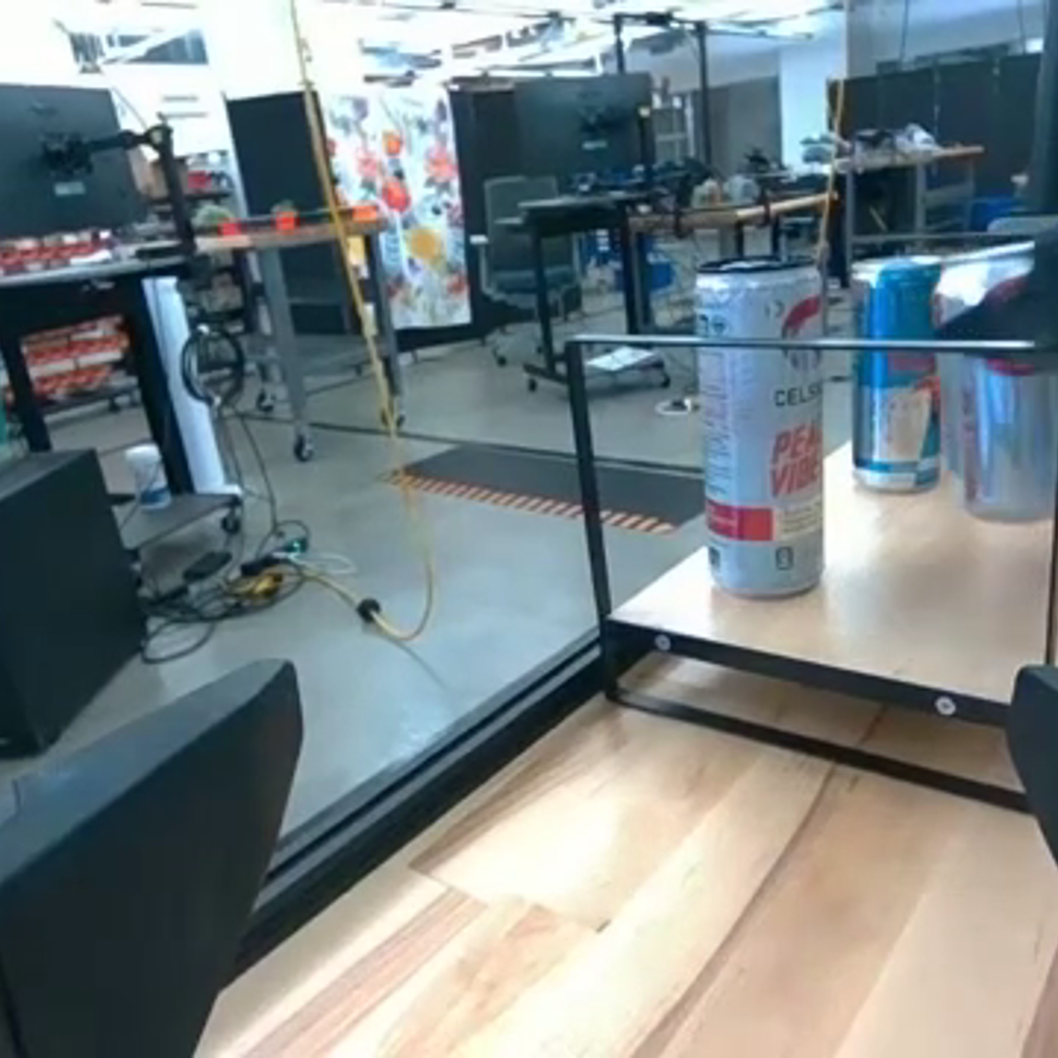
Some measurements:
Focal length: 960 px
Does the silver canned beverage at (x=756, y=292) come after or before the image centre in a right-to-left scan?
before
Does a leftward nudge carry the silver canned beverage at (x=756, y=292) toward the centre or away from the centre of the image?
toward the centre
